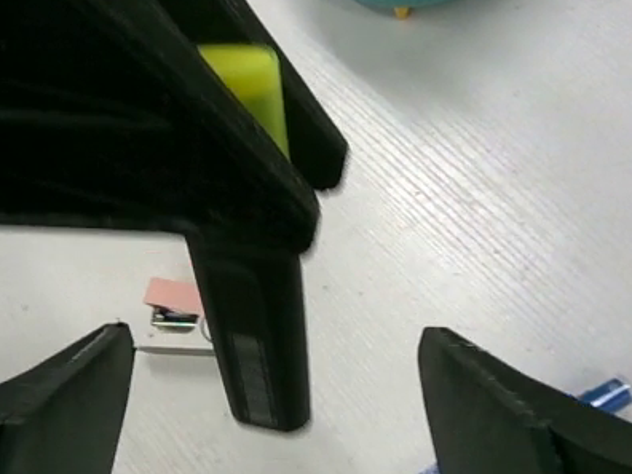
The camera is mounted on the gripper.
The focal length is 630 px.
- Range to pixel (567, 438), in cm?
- Around 8.1 cm
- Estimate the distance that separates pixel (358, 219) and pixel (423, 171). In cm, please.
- Around 4.6 cm
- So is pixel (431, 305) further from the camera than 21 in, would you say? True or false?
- False
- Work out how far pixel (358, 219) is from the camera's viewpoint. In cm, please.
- Around 36.2 cm
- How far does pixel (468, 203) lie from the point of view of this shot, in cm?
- Around 35.3 cm
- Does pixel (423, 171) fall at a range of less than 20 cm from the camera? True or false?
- False
